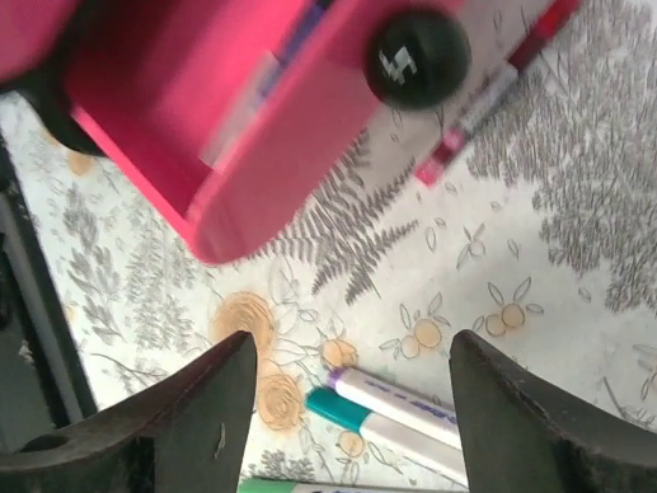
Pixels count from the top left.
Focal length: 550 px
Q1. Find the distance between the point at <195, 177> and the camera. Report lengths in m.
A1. 0.199 meters.

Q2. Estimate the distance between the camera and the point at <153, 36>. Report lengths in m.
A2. 0.231 meters.

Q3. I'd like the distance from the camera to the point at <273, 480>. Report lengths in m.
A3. 0.260 meters.

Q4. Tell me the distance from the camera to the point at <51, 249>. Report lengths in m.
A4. 0.366 meters.

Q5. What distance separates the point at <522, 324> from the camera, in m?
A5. 0.215 meters.

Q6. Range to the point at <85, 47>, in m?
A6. 0.212 meters.

